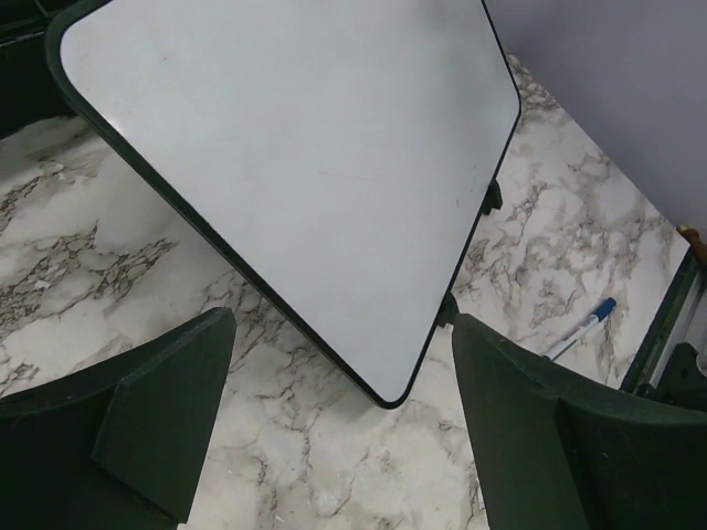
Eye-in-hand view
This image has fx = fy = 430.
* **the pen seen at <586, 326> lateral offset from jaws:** 25.0 cm right
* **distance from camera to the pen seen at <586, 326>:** 45.6 cm
